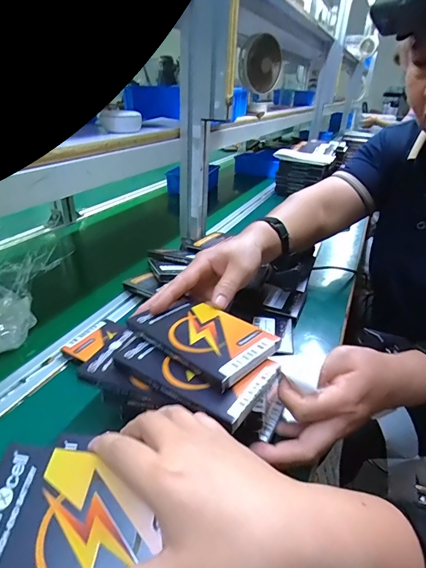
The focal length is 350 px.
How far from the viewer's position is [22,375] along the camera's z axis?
41.7 cm

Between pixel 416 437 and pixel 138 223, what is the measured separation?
819mm

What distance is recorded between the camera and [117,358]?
1.061 feet

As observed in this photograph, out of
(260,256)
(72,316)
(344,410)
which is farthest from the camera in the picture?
(72,316)

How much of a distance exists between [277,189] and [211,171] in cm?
23.8

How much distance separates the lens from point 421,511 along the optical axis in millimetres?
209

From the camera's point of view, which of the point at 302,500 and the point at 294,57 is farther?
the point at 294,57

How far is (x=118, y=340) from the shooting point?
1.221 feet

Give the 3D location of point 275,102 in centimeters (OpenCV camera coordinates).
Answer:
(26.9, -78.7, 152.9)

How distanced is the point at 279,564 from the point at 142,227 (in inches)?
35.52

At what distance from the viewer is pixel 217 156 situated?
1930 millimetres

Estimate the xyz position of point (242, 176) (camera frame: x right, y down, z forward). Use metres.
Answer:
(0.117, -0.427, 1.399)

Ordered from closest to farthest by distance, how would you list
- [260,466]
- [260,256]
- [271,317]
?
[260,466] → [260,256] → [271,317]

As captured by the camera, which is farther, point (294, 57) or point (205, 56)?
point (294, 57)

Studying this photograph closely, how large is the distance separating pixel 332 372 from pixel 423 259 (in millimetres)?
394

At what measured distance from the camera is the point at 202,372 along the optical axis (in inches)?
11.43

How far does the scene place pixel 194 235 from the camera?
2.291 feet

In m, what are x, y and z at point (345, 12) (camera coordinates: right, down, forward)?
(0.528, -1.082, 1.408)

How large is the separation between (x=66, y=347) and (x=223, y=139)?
1.733m

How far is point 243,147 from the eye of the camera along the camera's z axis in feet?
5.927

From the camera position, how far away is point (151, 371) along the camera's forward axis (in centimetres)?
30.6

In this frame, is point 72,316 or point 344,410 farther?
point 72,316

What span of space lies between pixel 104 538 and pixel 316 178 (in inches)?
41.81
